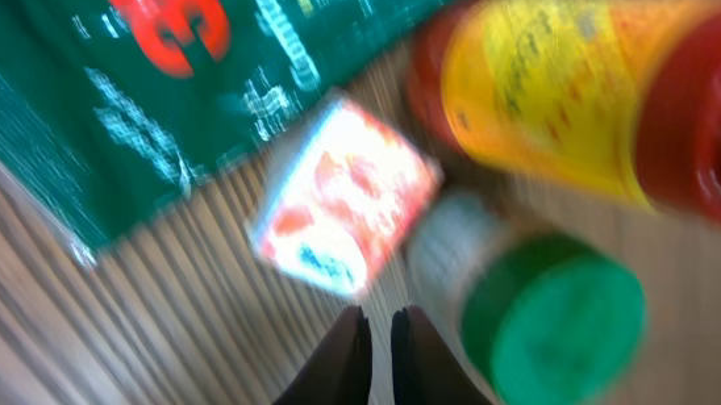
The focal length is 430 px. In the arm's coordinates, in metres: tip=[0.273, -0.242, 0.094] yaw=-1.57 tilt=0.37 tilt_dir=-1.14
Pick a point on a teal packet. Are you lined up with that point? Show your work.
Teal packet: at (157, 49)
Spot straight below the gripper: (314, 206)
Gap right in the image ≈ -0.050 m
Gap up in the image ≈ 0.060 m
Image right, in the arm's axes = (cos(yaw), sin(yaw)) = (cos(-1.57), sin(-1.57)) = (0.001, -1.000)
Image up, in the arm's axes = (-sin(yaw), cos(yaw)) = (1.000, 0.001)
Move = gap right × image right + gap up × image up = -0.050 × (0.001, -1.000) + 0.060 × (1.000, 0.001) = (0.060, 0.050) m
Goal = tip + move = (0.273, -0.242) + (0.060, 0.050) = (0.333, -0.192) m
Length of the move = √(0.060² + 0.050²) = 0.078 m
Lined up (within 0.02 m)? 0.078 ≥ 0.02, so no
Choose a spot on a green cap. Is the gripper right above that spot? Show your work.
Green cap: at (551, 328)
Spot straight below the gripper: (314, 206)
Gap right in the image ≈ 0.071 m
Gap up in the image ≈ -0.032 m
Image right, in the arm's axes = (cos(yaw), sin(yaw)) = (cos(-1.57), sin(-1.57)) = (0.001, -1.000)
Image up, in the arm's axes = (-sin(yaw), cos(yaw)) = (1.000, 0.001)
Move = gap right × image right + gap up × image up = 0.071 × (0.001, -1.000) + (-0.032) × (1.000, 0.001) = (-0.032, -0.071) m
Goal = tip + move = (0.273, -0.242) + (-0.032, -0.071) = (0.241, -0.313) m
Length of the move = √((-0.032)² + (-0.071)²) = 0.078 m
Lined up (within 0.02 m)? 0.078 ≥ 0.02, so no
